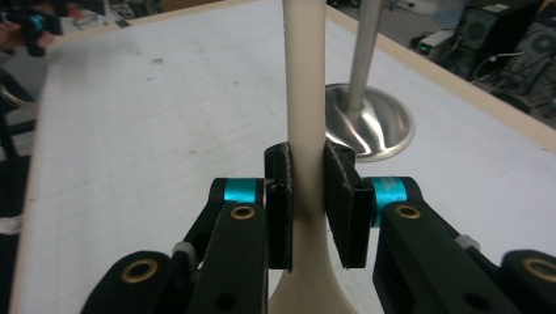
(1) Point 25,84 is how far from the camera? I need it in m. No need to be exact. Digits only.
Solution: 1.60
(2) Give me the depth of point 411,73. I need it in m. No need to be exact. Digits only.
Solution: 0.42
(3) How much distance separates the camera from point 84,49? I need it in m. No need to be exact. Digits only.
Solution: 0.52
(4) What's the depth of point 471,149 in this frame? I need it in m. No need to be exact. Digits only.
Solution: 0.31
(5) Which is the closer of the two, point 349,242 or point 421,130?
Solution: point 349,242
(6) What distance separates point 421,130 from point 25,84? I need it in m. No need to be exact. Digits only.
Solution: 2.08
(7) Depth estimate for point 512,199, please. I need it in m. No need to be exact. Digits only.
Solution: 0.26
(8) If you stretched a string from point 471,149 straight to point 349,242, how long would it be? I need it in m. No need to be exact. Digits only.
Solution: 0.30
